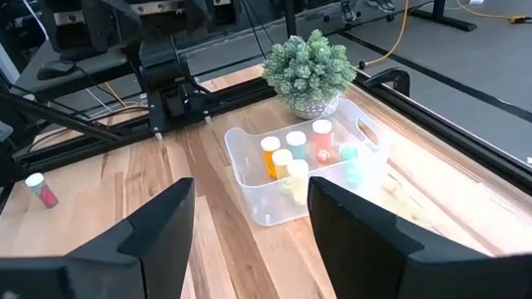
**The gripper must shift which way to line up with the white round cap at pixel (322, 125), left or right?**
right

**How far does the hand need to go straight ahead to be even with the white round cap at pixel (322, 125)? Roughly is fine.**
around 346 mm

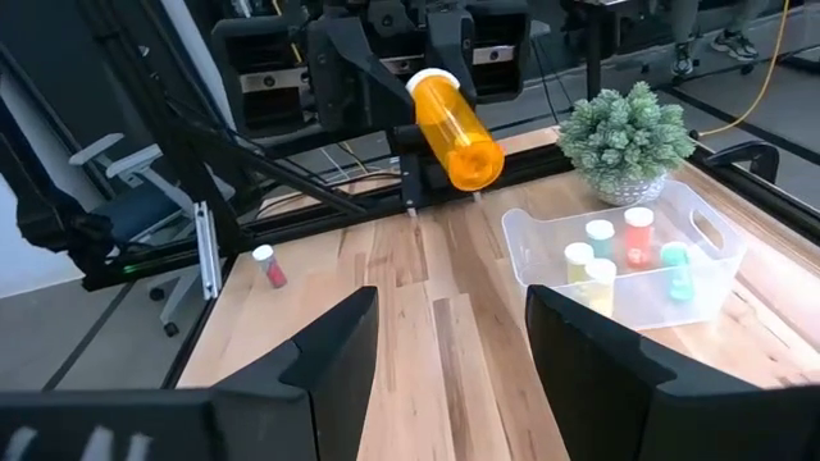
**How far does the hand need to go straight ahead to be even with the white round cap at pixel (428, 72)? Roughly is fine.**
around 109 mm

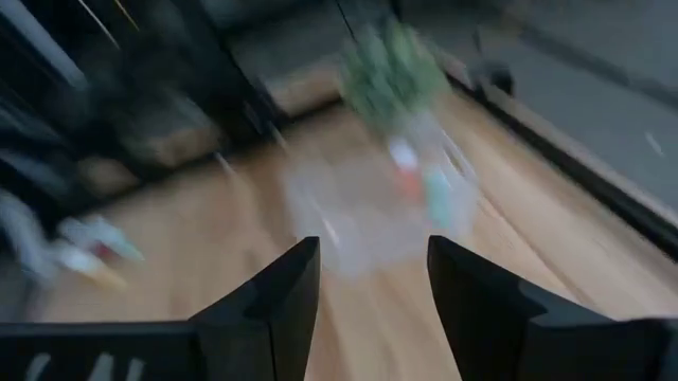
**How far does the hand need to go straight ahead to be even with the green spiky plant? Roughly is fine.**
around 384 mm

